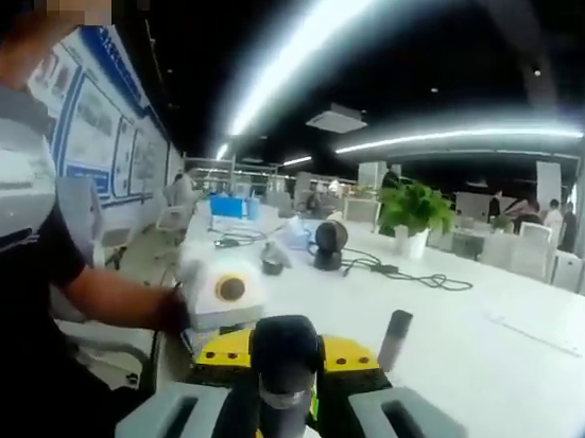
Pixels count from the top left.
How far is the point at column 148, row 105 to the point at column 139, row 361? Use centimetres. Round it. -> It's about 389 centimetres.
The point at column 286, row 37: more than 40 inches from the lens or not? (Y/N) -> Y
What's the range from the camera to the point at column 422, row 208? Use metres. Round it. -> Roughly 0.77 metres from the viewpoint.
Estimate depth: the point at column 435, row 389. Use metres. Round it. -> Roughly 0.17 metres from the viewpoint.
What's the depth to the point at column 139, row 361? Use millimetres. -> Close to 275 millimetres.
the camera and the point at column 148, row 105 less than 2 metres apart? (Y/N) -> N
